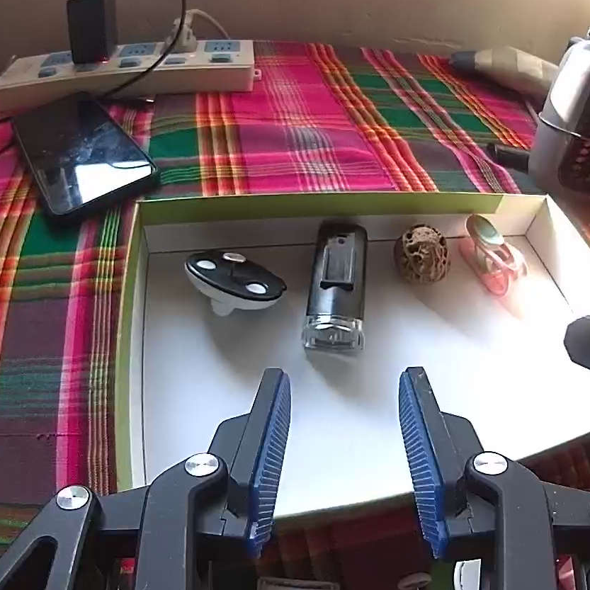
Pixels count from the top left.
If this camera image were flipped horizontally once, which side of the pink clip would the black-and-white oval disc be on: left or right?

right

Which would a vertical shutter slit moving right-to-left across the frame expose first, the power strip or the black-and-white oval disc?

the black-and-white oval disc

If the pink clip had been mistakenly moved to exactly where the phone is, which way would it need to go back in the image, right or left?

right

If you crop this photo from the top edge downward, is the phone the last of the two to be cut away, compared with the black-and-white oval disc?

no

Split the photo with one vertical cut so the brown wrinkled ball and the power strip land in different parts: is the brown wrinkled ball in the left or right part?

right

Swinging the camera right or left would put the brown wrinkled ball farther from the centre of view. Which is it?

left

